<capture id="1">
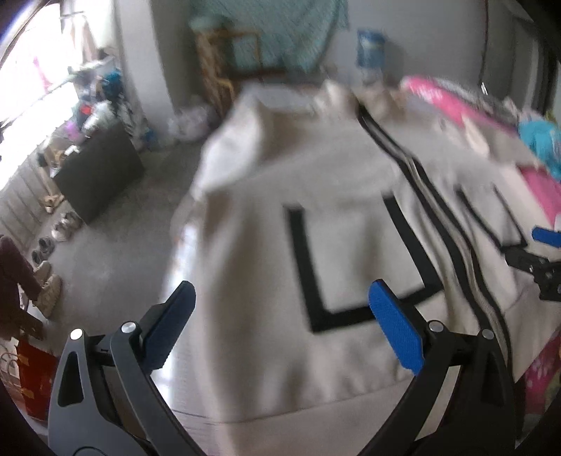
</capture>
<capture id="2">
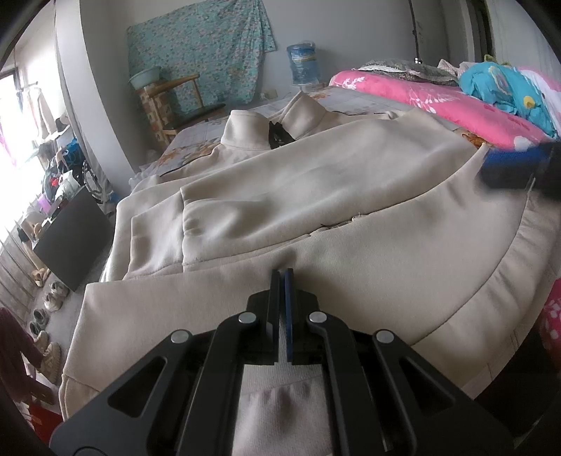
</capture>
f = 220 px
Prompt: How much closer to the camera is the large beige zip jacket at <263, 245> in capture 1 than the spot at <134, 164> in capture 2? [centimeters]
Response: 116.9 cm

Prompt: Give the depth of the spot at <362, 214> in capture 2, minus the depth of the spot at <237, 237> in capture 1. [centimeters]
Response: -3.4 cm

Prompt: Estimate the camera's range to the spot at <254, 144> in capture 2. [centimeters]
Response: 29.7 cm

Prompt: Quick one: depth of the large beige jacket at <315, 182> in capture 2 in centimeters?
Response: 19.7 cm

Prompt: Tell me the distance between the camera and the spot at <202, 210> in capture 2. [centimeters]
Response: 17.9 cm

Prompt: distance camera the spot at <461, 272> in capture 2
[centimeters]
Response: 10.0 cm

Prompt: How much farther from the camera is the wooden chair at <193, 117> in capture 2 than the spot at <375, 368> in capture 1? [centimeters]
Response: 109.7 cm

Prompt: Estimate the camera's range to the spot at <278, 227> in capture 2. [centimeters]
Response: 14.8 cm

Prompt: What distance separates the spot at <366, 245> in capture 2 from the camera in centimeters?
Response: 12.8 cm

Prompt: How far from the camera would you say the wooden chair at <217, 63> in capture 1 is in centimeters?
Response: 132.3 cm

